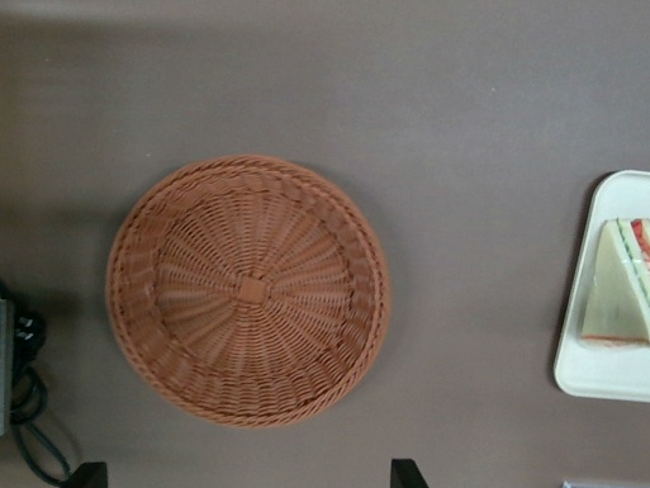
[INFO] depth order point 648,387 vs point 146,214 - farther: point 648,387
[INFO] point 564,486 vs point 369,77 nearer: point 369,77
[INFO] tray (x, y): 645,377
